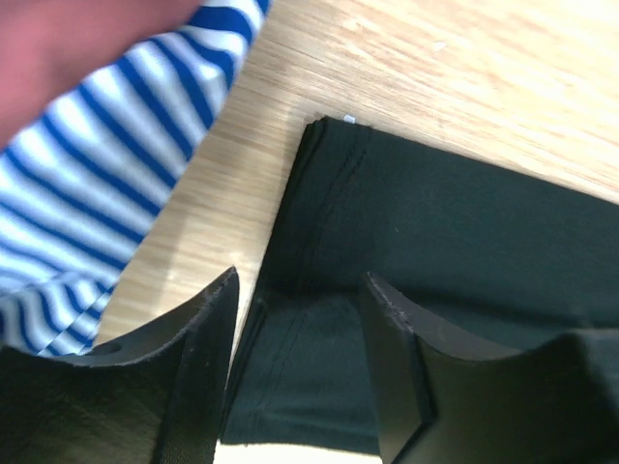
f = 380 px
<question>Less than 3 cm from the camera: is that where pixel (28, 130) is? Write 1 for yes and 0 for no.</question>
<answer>0</answer>
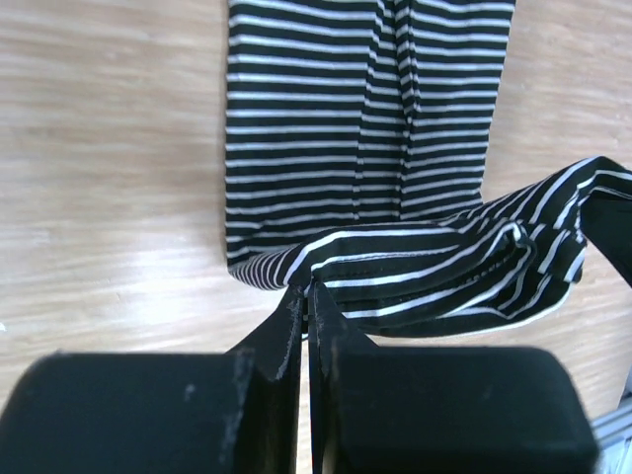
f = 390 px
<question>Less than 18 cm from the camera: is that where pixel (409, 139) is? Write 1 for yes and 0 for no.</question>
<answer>0</answer>
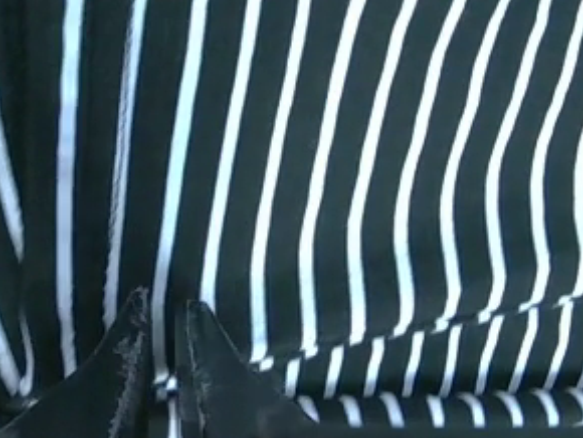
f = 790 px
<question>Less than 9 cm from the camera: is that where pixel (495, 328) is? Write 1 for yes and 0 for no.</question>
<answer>0</answer>
